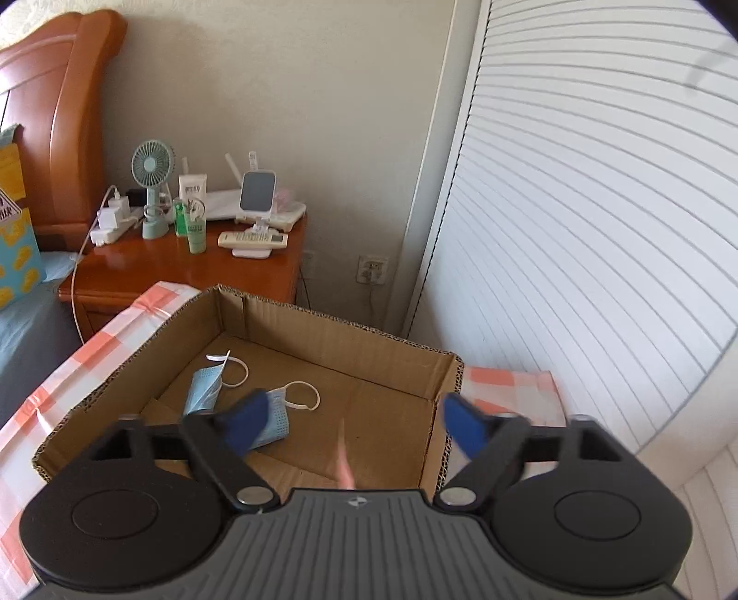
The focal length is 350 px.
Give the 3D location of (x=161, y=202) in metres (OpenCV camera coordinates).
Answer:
(-0.430, -0.246, 0.630)

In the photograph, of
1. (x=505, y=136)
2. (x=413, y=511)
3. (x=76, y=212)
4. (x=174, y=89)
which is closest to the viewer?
(x=413, y=511)

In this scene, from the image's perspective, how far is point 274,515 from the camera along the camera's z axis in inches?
2.17

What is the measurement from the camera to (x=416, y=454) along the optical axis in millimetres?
268

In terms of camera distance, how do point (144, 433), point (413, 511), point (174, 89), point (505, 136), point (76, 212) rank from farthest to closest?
1. point (174, 89)
2. point (76, 212)
3. point (505, 136)
4. point (144, 433)
5. point (413, 511)

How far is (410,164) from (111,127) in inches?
31.35

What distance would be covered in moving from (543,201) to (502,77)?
0.30 metres

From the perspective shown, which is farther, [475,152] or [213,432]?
[475,152]

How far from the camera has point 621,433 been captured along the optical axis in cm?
25.2

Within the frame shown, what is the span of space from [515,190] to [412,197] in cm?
39.1

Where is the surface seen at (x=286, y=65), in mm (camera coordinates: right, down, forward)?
(-166, -567, 616)

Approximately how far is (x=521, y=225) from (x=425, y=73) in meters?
0.47

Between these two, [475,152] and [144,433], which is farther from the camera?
[475,152]

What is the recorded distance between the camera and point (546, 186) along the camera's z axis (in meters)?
0.41

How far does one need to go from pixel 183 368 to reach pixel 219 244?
357mm

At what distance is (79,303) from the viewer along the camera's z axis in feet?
1.56

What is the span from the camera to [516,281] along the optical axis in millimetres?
487

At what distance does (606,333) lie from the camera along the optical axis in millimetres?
295

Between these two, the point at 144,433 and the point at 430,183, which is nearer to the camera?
the point at 144,433

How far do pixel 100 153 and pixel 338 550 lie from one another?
2.936 feet

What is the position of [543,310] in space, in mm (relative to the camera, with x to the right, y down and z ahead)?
(246, -7, 414)

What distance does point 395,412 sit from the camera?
0.30 m

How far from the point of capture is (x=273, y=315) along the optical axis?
31.9 cm
